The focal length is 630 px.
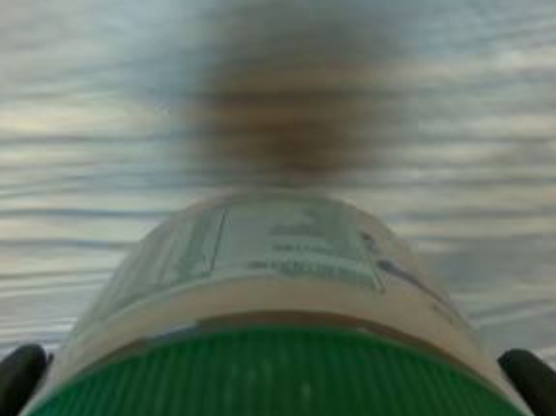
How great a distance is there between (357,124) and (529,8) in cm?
5.5

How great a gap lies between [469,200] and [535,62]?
0.042 m

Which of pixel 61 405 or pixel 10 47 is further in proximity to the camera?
pixel 10 47

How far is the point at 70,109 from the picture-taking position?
176 millimetres

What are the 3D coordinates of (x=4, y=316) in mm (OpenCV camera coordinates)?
(-84, 33, 197)

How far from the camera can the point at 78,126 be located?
178 mm

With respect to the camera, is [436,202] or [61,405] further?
[436,202]

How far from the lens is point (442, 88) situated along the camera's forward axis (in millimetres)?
170

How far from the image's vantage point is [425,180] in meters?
0.178

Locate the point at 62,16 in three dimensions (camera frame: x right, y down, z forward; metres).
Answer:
(-0.059, -0.052, 0.168)

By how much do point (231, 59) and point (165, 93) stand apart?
2.1 centimetres

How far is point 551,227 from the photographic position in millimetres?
180

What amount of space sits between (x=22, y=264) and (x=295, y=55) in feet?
0.337

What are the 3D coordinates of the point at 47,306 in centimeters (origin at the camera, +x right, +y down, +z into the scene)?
(-7.0, 3.0, 19.5)

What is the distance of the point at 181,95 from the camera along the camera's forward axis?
0.174 meters

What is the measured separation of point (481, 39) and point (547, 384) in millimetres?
111

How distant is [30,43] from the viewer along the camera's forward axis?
17.1 cm

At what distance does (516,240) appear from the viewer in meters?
0.182

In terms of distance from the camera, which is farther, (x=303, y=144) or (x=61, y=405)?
(x=303, y=144)

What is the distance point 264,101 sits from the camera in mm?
173
